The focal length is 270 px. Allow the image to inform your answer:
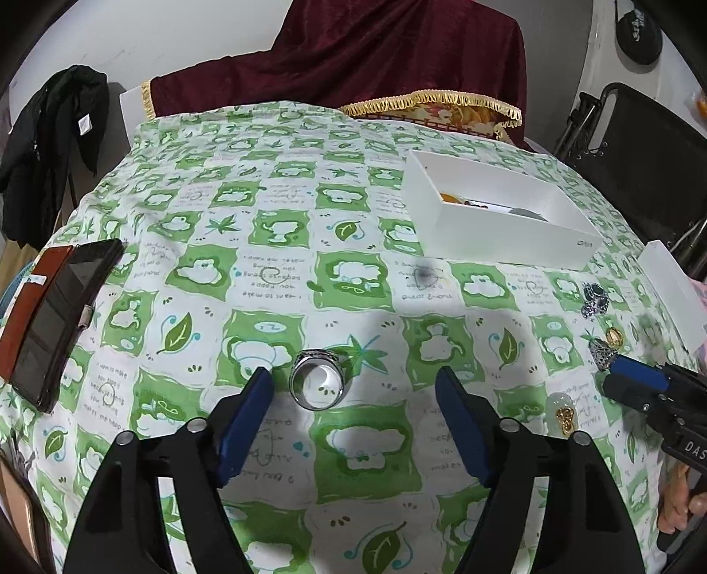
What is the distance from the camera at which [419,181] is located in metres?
0.19

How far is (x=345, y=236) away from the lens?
0.19m

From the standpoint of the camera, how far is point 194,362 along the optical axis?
0.12m

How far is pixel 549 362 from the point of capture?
0.448 feet

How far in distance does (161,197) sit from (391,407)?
0.28 meters

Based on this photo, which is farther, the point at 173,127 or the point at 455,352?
the point at 173,127

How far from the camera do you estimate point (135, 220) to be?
0.598ft

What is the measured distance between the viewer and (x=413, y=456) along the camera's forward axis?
0.10 meters

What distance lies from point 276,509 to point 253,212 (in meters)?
0.20

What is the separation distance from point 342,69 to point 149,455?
20.02 inches

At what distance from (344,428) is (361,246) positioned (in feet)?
0.39

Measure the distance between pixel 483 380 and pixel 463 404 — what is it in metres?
0.05

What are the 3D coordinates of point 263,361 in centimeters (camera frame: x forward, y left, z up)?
(12.2, 4.3, -3.6)

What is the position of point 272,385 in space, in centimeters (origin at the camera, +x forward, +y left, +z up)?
(11.1, 3.6, -4.3)

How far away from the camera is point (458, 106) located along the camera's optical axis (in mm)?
419

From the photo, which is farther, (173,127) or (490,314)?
(173,127)

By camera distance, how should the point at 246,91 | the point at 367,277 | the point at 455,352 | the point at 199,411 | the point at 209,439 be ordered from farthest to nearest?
the point at 246,91
the point at 367,277
the point at 455,352
the point at 199,411
the point at 209,439

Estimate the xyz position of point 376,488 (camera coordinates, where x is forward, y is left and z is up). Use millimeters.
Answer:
(89, -9, -82)

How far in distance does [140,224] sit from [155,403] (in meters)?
0.16

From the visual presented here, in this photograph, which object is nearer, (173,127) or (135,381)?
(135,381)

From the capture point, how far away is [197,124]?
0.36 m

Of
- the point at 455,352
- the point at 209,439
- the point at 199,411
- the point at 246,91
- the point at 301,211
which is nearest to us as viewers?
the point at 209,439

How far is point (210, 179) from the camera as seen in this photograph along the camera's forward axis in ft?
0.78
